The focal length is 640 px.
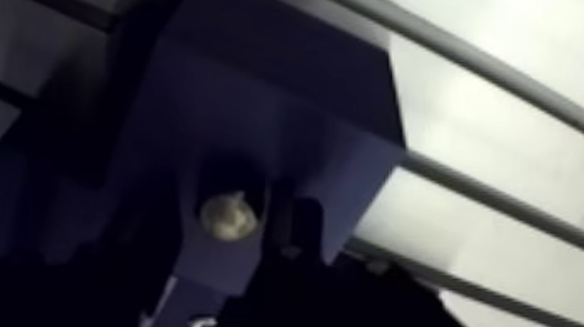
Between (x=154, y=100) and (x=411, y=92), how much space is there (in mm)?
109

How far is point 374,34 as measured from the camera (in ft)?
0.754

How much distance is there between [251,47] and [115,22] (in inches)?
3.33

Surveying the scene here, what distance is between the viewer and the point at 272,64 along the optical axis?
0.585ft

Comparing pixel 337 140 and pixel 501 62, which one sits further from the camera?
pixel 501 62

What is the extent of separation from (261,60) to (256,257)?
61 mm

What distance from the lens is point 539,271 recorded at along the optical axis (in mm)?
287

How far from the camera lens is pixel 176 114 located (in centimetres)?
17.4

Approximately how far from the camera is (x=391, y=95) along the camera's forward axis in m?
0.200

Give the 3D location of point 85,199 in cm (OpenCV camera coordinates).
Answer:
(-7.9, 1.4, 23.7)

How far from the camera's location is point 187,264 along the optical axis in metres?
0.201

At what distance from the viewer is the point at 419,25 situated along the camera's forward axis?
23.2 cm

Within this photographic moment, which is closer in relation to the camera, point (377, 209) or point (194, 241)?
point (194, 241)

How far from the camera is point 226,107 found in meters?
0.172

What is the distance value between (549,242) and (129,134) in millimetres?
198

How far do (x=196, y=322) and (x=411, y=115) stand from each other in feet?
0.480

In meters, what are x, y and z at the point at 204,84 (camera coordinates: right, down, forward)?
(-0.023, -0.021, 0.169)

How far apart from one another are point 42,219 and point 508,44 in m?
0.197

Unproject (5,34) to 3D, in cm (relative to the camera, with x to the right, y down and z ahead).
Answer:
(-11.7, -5.1, 23.9)

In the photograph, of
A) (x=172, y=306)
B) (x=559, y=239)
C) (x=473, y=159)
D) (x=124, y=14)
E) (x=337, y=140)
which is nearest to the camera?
(x=337, y=140)

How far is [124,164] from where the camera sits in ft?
0.600

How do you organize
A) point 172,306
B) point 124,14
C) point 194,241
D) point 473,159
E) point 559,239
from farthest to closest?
point 172,306 → point 559,239 → point 473,159 → point 124,14 → point 194,241

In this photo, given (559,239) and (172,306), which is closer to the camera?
(559,239)
